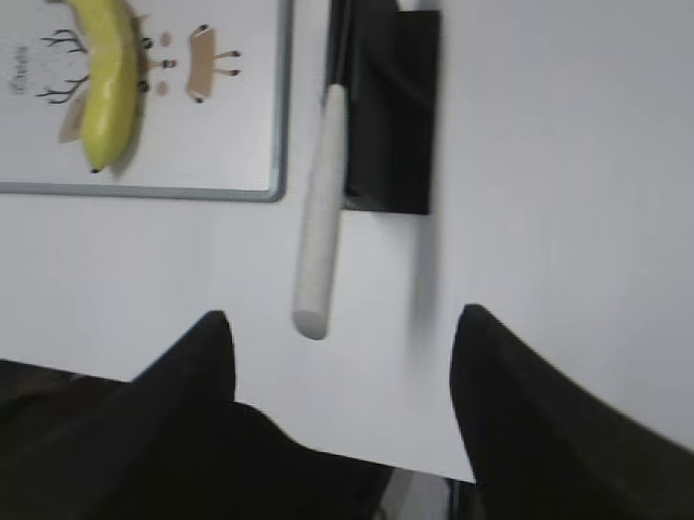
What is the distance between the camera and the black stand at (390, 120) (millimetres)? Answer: approx. 373 mm
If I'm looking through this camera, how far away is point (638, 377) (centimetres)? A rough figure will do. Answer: approx. 35 cm
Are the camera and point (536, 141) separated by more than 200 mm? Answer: yep
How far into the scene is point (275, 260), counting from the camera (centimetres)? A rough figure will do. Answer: approx. 42 cm
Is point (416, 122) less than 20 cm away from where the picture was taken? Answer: nope
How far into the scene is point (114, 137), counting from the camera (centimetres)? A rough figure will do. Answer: approx. 43 cm
